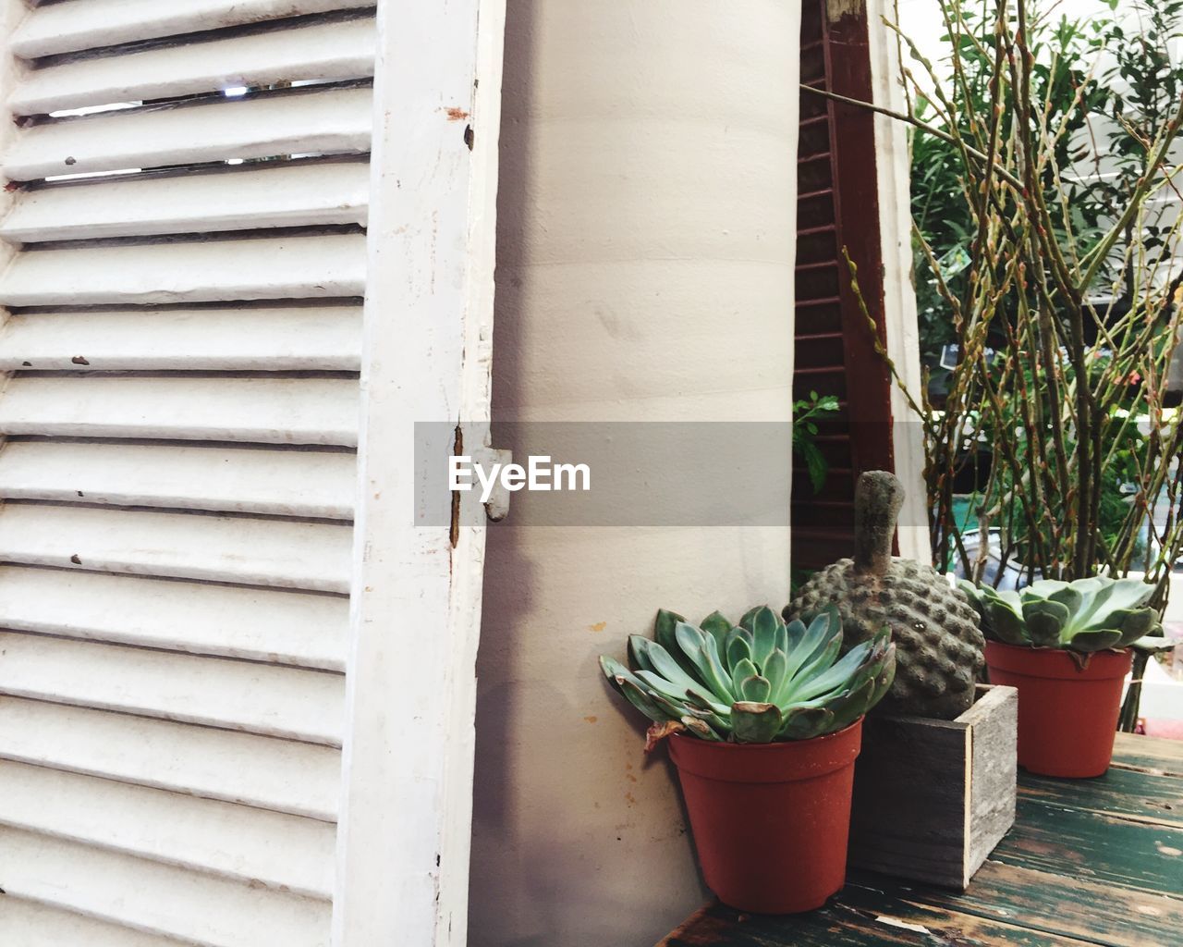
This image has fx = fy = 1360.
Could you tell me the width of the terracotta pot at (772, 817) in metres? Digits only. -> 0.11
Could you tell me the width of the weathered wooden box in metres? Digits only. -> 0.11
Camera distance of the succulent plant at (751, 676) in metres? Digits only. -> 0.82
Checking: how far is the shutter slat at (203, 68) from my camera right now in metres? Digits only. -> 0.84
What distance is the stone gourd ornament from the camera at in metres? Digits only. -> 0.90
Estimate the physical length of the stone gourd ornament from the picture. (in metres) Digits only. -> 0.17
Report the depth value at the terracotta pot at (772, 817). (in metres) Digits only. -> 0.83
